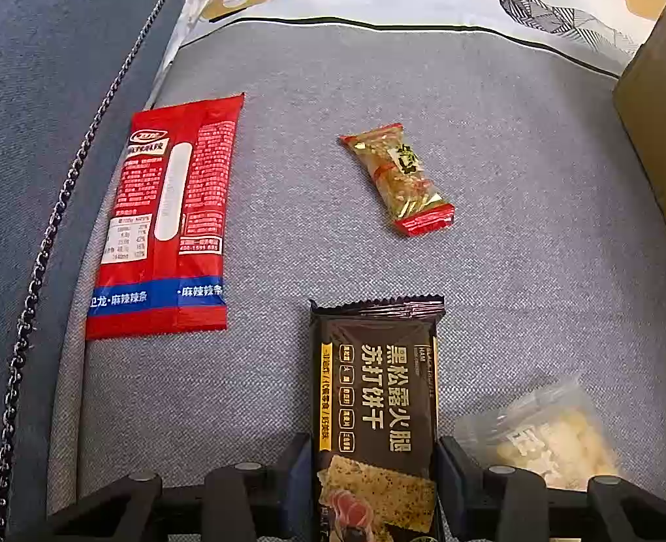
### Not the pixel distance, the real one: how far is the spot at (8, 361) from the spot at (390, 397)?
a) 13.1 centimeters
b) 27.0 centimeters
a) 13.1 centimeters

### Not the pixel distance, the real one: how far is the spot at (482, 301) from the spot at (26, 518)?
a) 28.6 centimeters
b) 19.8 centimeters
b) 19.8 centimeters

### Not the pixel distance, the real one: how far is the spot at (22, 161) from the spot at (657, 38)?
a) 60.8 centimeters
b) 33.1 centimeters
b) 33.1 centimeters

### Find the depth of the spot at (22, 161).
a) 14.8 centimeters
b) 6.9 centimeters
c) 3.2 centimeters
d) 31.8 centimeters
a) 14.8 centimeters

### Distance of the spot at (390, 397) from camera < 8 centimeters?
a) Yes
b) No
b) No

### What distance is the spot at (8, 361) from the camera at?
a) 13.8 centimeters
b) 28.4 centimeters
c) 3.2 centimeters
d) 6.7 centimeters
a) 13.8 centimeters

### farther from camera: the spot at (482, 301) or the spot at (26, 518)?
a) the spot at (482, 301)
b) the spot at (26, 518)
a) the spot at (482, 301)

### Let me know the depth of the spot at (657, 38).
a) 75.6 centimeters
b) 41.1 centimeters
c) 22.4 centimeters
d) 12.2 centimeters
c) 22.4 centimeters

